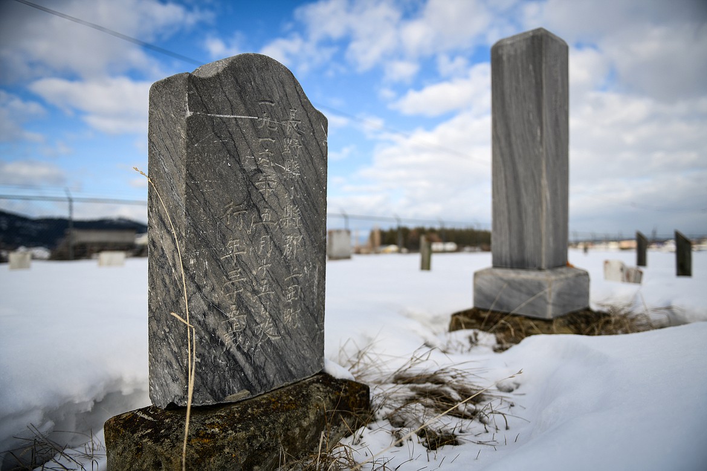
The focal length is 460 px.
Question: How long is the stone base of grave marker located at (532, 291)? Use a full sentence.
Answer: A ruler laid along the stone base of grave marker located at (532, 291) would read about 50 centimeters.

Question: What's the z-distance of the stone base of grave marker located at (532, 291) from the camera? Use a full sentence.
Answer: The camera's distance to the stone base of grave marker located at (532, 291) comes out to 194 centimeters.

